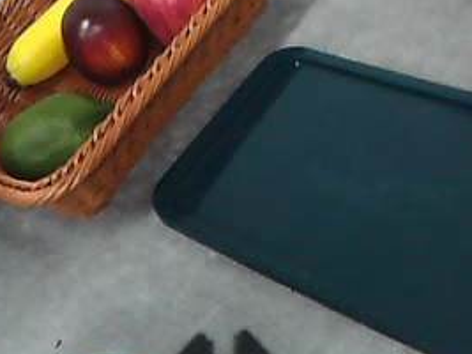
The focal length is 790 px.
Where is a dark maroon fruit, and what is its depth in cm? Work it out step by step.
Pixel: (105, 34)
Opposite edges: (69, 57), (139, 19)
Span in pixels = sqrt((139 - 69)^2 + (57 - 19)^2) = 80 px
Physical span: about 5.7 cm
Depth = focal length * physical span / span in pixels = 790 * 5.7 / 80 = 56.3 cm
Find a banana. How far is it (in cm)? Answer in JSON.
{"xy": [39, 52], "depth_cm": 58.8}
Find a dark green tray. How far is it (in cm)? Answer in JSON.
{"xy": [418, 209], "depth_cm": 44.6}
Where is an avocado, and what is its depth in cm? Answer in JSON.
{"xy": [52, 133], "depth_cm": 50.6}
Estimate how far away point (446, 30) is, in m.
0.53
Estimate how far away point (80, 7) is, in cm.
56.2
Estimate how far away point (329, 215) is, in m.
0.46
